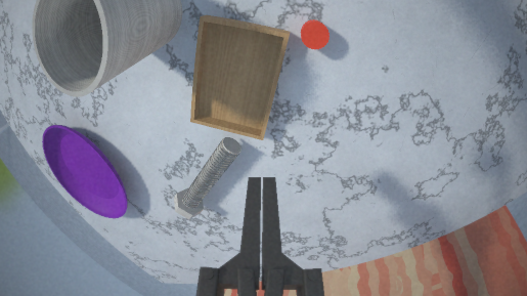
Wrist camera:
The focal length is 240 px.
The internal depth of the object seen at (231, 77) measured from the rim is 11 mm.
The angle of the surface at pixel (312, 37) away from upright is 90°.
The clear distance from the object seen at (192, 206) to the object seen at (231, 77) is 8 mm.
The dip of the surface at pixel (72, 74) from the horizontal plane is 89°.
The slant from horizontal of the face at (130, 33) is 88°.
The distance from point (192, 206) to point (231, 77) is 148 mm.
